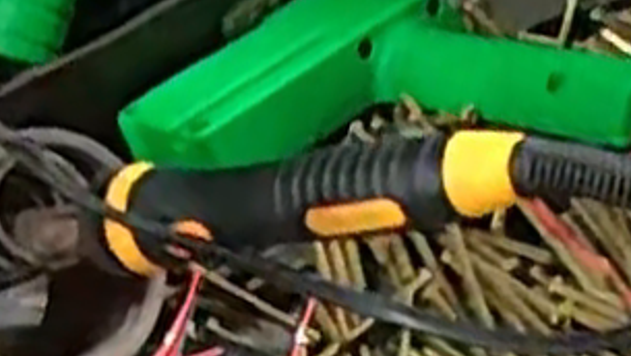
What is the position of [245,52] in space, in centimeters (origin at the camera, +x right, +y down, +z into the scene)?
(-2.3, -4.1, 49.4)

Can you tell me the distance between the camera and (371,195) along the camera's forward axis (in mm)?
294

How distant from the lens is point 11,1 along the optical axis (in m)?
0.52

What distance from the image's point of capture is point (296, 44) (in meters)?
0.49

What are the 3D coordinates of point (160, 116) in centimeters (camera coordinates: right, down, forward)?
(-4.8, -1.9, 46.2)

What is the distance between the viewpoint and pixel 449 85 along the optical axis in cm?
46.2

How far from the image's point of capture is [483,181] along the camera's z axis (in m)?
0.28

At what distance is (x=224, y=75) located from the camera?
0.48m

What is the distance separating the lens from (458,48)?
0.47 m

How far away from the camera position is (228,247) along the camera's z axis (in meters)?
0.33

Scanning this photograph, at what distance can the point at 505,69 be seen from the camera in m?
0.45
